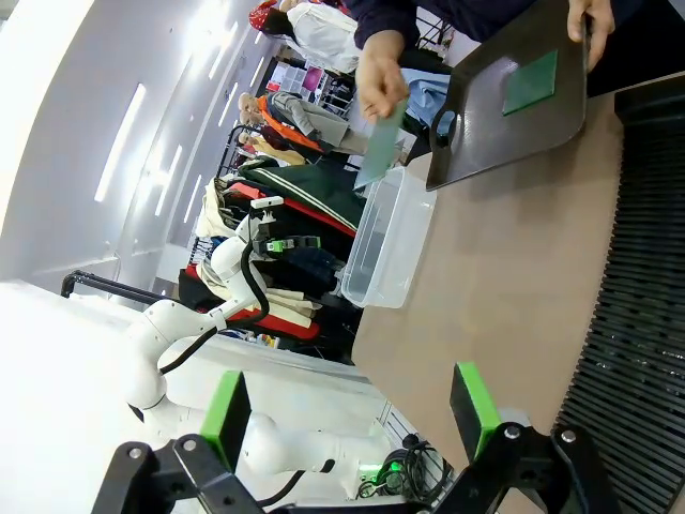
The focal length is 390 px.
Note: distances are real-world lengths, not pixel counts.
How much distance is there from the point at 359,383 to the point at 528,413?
74.23 inches

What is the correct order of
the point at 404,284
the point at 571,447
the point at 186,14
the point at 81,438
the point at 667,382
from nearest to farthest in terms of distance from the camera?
the point at 571,447, the point at 667,382, the point at 404,284, the point at 81,438, the point at 186,14

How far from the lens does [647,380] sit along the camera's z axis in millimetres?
273

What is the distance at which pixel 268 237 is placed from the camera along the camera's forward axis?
89.8 centimetres

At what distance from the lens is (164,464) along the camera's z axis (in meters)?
0.106

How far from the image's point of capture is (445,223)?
0.789m

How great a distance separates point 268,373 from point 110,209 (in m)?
2.548

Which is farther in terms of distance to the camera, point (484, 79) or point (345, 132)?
point (345, 132)

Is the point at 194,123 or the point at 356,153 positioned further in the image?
the point at 194,123

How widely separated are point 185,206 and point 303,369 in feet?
18.247

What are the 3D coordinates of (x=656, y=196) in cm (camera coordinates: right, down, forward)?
(33.5, -7.4, 31.0)

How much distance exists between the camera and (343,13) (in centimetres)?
200.6

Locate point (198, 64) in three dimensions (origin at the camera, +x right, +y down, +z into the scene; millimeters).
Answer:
(-1924, -2670, 4406)

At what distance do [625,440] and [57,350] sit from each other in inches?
88.21

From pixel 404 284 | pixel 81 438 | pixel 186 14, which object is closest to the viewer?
pixel 404 284

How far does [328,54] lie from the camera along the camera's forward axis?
2205 mm

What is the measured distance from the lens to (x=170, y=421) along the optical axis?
0.820 metres

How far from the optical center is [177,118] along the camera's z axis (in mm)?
4527

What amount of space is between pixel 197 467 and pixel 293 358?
227.3cm

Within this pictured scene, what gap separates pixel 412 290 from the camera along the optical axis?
850 mm

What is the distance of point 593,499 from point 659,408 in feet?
0.954

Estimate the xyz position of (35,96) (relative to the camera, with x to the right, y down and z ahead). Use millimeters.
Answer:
(-1688, -926, 1482)
